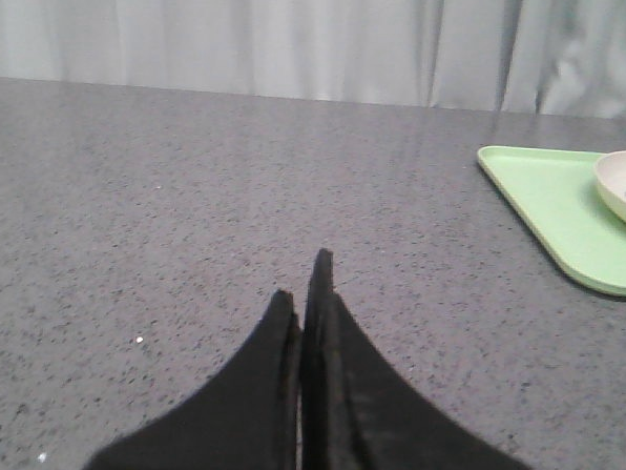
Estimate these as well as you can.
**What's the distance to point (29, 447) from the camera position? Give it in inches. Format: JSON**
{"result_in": 9.3}

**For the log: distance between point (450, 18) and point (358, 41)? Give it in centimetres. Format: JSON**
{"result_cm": 12.6}

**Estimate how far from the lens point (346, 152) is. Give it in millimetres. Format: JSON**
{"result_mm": 573}

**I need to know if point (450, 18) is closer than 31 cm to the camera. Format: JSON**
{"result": false}

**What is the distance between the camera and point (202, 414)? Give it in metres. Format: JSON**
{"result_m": 0.070}

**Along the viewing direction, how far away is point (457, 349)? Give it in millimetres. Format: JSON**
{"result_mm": 311}

